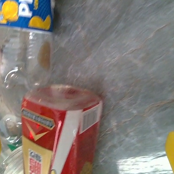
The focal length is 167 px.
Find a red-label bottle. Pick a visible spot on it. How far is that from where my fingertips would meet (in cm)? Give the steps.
Where the fingertips would meet: pixel (82, 139), depth: about 9.3 cm
Red-label bottle: pixel (58, 140), depth: about 12.9 cm
Ahead = object depth - fingertip depth = 12.9 - 9.3 = 3.6 cm
Right of the fingertips: about -1.8 cm
Down from the fingertips: about 1.5 cm
Total distance = sqrt(ahead^2 + right^2 + down^2) = sqrt(3.6^2 + (-1.8)^2 + 1.5^2) = 4.3 cm
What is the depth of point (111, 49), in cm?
16.6
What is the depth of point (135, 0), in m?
0.149
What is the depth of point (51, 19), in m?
0.174
